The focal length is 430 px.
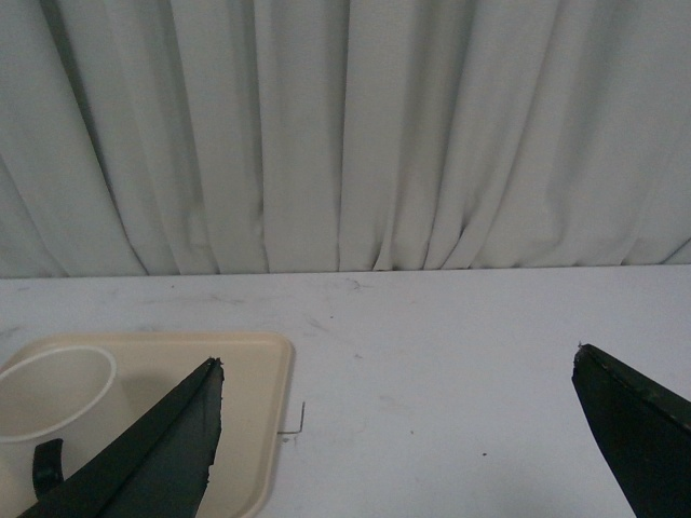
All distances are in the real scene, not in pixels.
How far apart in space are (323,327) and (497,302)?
233 millimetres

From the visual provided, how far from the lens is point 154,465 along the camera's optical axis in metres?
0.070

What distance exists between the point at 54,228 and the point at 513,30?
60.4 cm

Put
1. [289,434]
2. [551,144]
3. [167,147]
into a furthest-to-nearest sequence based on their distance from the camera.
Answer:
[551,144]
[167,147]
[289,434]

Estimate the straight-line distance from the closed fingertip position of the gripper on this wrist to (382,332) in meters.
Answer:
0.425

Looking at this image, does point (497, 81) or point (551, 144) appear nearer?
point (497, 81)

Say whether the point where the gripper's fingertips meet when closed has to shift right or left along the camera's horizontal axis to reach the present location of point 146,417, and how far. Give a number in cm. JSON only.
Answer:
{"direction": "left", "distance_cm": 4.4}

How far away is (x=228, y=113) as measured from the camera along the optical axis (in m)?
0.472

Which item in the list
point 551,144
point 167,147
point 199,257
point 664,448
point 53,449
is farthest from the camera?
point 199,257

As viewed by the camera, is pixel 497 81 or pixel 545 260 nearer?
pixel 497 81

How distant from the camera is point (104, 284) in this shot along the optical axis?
2.012ft

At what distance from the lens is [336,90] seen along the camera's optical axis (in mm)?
481

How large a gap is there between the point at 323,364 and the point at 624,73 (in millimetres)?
468

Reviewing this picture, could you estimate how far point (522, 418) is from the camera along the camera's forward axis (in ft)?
1.350

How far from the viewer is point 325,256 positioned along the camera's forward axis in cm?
61.1

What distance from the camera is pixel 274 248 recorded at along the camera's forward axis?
59.6 centimetres

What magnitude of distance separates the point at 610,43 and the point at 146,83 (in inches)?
19.91

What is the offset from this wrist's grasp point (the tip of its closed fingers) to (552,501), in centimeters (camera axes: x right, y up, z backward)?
(15.8, -16.8, -24.2)

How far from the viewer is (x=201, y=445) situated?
8.6 cm

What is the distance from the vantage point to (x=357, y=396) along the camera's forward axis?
17.15 inches

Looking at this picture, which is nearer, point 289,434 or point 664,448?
point 664,448

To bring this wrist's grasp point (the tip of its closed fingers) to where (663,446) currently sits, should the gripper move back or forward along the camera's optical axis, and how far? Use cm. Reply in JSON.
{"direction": "back", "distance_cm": 2.6}

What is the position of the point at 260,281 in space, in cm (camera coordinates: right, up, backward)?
(-12.3, -2.5, -61.8)

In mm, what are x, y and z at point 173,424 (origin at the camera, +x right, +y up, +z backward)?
(-31, -29, -76)

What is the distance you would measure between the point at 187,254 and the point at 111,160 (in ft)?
0.499

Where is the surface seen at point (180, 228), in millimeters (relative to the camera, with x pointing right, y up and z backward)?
(-218, 47, -566)

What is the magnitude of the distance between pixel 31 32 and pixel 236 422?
444mm
